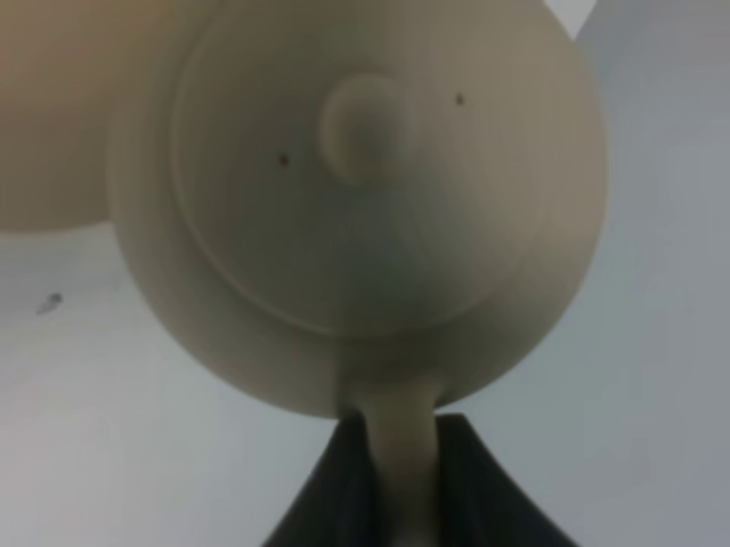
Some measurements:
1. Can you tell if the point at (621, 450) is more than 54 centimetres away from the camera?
No.
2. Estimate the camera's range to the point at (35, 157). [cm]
18.3 centimetres.
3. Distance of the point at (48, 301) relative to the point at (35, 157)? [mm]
58 millimetres.
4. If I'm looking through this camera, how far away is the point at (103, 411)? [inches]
11.1 inches.
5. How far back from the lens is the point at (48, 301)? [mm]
224 millimetres.
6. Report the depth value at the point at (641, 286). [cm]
32.7 centimetres.
